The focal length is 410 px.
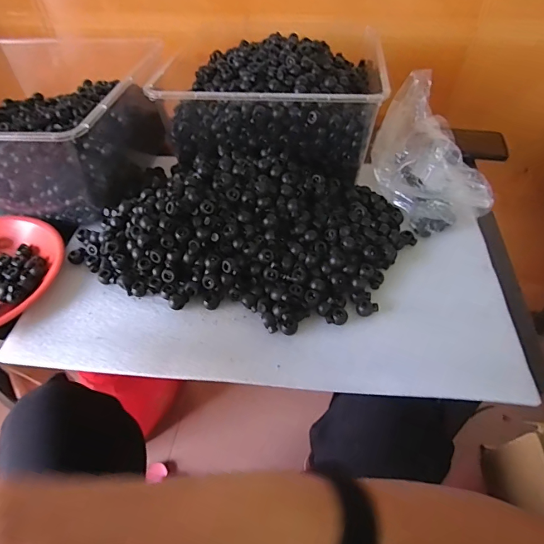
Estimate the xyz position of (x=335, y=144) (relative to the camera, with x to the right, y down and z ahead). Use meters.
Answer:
(0.081, -0.162, 0.518)

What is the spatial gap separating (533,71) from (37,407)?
1.105 metres

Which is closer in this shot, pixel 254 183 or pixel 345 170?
pixel 254 183

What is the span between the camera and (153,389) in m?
1.018

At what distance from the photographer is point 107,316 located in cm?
44.2

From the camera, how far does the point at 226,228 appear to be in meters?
0.457

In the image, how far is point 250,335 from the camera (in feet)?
1.383

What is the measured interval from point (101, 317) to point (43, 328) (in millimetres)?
60

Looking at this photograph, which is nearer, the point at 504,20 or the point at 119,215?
the point at 119,215

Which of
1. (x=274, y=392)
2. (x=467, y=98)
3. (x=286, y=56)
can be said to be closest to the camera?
(x=286, y=56)

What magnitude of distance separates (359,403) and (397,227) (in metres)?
0.245

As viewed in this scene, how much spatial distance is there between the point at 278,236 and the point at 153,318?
16.6 cm

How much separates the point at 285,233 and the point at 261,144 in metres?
0.137

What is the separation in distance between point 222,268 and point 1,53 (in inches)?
21.50

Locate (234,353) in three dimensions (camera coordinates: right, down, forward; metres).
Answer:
(-0.037, 0.081, 0.408)

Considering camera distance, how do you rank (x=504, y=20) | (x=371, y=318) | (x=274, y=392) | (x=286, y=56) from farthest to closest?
(x=274, y=392)
(x=504, y=20)
(x=286, y=56)
(x=371, y=318)

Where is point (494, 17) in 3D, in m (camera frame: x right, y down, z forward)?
(0.433, -0.496, 0.798)

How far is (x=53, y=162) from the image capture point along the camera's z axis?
0.500 m

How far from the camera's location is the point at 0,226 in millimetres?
538

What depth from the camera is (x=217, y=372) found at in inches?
15.71

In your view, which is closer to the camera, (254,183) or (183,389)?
(254,183)

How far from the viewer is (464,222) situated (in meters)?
0.516

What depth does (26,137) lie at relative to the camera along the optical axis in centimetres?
42.7
